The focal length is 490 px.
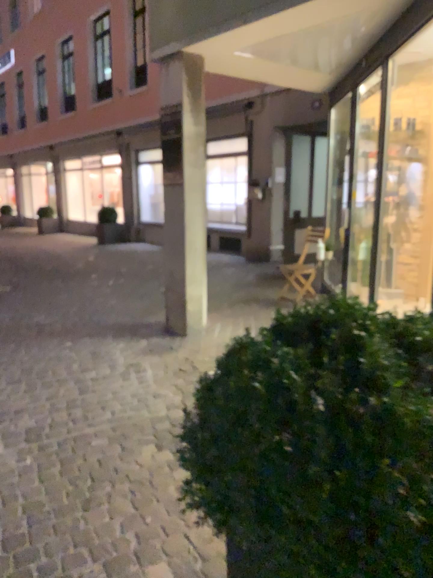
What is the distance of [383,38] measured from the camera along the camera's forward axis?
3537mm

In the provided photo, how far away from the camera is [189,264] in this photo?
14.1 ft

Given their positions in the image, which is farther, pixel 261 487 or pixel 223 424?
pixel 223 424

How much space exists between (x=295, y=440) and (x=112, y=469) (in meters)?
1.59

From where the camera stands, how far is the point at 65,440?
2.59 m

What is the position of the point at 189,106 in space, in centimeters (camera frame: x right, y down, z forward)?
(-22, -148, 407)

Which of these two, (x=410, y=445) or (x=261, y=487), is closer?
(x=410, y=445)

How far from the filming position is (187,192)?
13.8ft

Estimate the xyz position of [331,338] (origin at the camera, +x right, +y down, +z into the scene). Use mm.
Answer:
(270, 130, 1135)

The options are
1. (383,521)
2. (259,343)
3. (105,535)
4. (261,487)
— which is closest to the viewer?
(383,521)

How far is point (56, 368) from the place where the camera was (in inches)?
144

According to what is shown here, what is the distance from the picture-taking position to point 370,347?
103cm

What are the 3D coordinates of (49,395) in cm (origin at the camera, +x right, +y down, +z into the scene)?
(-108, 73, 317)

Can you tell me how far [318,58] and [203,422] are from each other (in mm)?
3829

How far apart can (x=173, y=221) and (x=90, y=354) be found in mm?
1345

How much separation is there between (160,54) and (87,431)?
318 cm

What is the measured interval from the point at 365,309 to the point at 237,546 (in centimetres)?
63

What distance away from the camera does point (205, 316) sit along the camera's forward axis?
185 inches

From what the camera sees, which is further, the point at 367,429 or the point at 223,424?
the point at 223,424

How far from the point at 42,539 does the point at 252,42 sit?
349cm

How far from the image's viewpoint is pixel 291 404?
102 centimetres

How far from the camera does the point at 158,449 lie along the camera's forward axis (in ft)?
8.05

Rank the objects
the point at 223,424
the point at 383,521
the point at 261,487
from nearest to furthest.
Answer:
the point at 383,521 < the point at 261,487 < the point at 223,424
